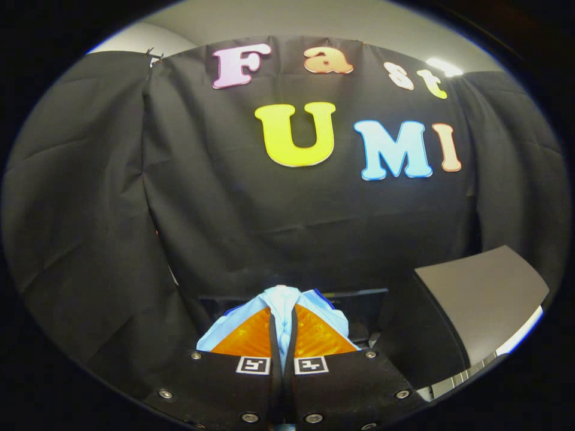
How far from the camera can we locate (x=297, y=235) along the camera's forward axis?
83.1cm

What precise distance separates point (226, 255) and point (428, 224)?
3.259ft

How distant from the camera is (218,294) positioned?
0.751m

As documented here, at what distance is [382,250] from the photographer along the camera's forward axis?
2.815 ft

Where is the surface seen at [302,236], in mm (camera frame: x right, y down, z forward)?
(63, 104, 834)

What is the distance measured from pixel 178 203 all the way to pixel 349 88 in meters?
0.920

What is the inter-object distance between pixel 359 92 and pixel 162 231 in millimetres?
1066

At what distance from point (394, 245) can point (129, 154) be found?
119.7 centimetres

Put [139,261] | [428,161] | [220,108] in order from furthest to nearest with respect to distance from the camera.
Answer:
[428,161] → [220,108] → [139,261]

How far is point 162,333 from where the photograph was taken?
0.487 metres

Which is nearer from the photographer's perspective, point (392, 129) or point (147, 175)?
point (147, 175)

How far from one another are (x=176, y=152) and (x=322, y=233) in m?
0.694

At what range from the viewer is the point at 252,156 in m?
0.732

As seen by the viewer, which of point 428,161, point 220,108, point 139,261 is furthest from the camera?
point 428,161

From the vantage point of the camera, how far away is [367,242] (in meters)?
0.851

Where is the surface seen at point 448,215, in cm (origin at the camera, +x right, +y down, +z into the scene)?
(89.0, -1.1, 81.2)

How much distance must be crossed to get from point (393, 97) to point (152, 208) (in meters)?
1.183

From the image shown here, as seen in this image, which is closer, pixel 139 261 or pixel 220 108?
pixel 139 261

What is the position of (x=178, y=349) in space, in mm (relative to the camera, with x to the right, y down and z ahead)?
(-447, 616, 516)

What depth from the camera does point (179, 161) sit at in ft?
1.982

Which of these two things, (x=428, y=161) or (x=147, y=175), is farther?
(x=428, y=161)

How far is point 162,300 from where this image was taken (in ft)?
1.804

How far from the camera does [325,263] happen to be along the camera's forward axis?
0.867 metres
